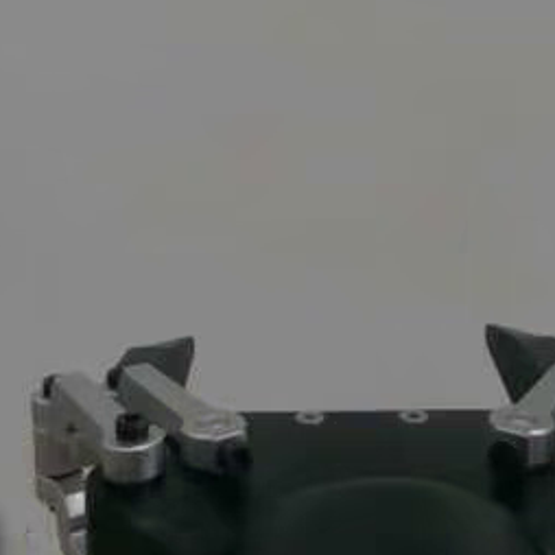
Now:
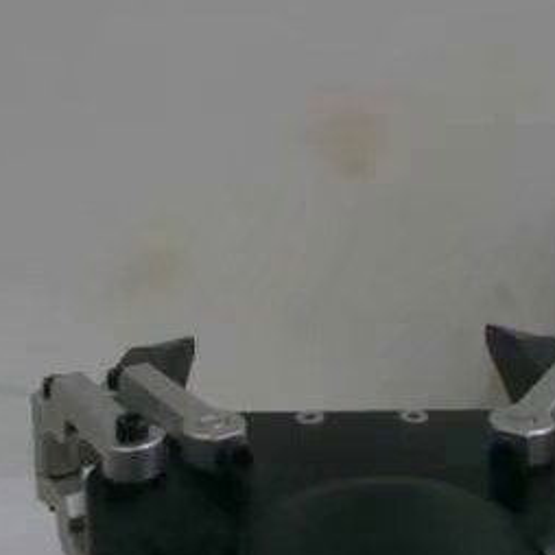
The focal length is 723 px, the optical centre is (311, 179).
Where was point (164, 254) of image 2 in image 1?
out of view
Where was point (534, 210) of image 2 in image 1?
out of view
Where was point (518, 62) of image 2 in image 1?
out of view
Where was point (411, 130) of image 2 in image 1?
out of view
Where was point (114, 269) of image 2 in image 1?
out of view
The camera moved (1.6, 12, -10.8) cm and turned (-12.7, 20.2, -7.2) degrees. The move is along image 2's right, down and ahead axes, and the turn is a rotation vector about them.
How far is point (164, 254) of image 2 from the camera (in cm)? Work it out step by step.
Same point in image 1: out of view, so can't triangulate
Depth: about 69.3 cm
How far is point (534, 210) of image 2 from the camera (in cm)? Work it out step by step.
Same point in image 1: out of view, so can't triangulate
Depth: about 77.7 cm
